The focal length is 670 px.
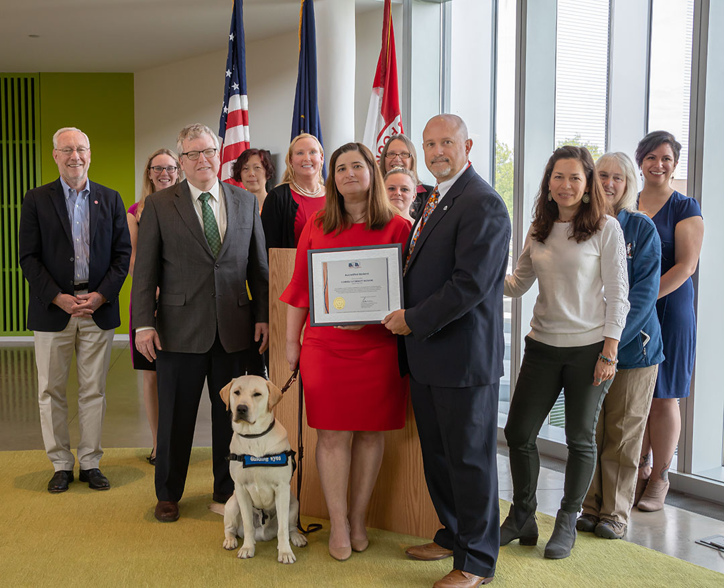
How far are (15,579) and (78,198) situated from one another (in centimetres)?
192

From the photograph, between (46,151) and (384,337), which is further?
(46,151)

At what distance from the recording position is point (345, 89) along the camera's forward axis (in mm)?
5602

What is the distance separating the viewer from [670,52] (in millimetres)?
3902

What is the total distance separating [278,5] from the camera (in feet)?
21.3

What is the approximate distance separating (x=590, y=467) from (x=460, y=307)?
104cm

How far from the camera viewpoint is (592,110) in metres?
4.45

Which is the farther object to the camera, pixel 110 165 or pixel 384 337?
pixel 110 165

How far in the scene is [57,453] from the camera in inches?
142

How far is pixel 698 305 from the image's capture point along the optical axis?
11.8 feet

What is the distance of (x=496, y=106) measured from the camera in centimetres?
526

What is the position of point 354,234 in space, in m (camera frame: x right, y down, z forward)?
(-0.03, -0.24, 2.65)

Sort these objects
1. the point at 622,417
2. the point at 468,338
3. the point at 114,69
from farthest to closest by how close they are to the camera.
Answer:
1. the point at 114,69
2. the point at 622,417
3. the point at 468,338

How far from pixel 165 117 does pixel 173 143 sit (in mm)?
438

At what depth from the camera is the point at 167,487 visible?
3.15 meters

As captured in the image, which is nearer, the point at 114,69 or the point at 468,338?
the point at 468,338

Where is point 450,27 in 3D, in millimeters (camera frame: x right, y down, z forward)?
(775, -2323, 5840)

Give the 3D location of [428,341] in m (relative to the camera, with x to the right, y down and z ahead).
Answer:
(0.24, 0.17, 2.42)

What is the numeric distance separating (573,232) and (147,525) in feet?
7.56

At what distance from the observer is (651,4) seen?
401 centimetres

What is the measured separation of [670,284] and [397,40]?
11.8 ft

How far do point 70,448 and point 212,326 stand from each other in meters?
1.45

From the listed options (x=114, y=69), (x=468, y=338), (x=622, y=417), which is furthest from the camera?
(x=114, y=69)
